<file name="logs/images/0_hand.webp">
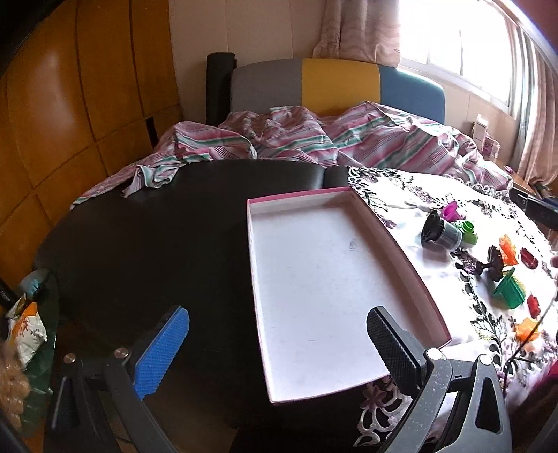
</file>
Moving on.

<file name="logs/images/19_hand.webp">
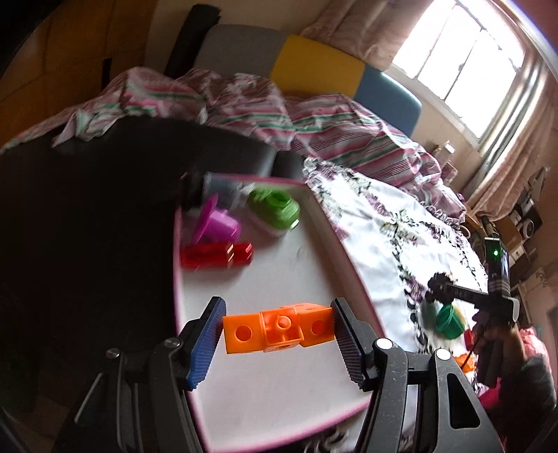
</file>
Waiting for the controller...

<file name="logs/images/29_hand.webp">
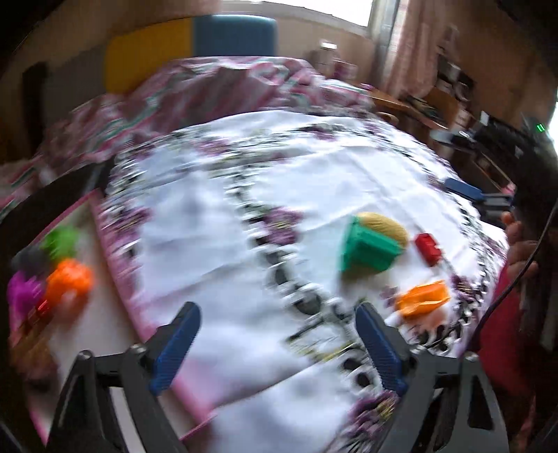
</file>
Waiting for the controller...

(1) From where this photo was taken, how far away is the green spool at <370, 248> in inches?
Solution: ~8.1 in
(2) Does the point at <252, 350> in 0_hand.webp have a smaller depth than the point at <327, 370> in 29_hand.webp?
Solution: No
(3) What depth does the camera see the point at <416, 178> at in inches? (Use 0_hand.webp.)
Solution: ~18.2 in
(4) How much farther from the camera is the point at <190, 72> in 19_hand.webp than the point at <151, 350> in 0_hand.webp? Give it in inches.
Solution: 24.8 in
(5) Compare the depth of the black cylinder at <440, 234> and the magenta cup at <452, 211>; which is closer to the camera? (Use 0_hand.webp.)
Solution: The black cylinder
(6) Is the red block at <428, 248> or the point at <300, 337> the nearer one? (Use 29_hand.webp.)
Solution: The point at <300, 337>
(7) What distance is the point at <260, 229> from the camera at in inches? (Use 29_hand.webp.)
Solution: ~9.6 in
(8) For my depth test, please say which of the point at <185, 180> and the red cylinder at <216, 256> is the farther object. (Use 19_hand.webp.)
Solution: The point at <185, 180>
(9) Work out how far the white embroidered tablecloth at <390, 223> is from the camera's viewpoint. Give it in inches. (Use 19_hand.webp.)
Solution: ~16.2 in
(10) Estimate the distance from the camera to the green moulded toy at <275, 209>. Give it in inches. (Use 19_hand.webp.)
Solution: ~9.8 in
